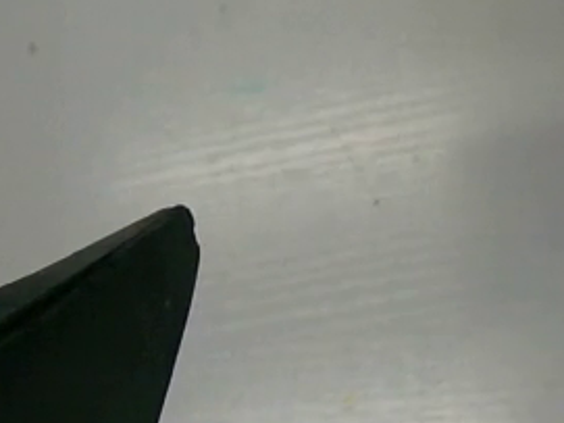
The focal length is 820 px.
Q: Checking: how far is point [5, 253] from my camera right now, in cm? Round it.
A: 36cm.
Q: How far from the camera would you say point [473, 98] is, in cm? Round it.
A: 28cm.
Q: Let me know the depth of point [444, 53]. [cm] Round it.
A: 28cm.
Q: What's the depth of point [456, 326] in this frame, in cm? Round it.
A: 29cm.
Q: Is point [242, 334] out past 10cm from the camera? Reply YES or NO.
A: YES.
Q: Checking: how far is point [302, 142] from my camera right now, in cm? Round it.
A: 31cm.
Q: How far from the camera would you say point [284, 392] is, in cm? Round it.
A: 32cm.
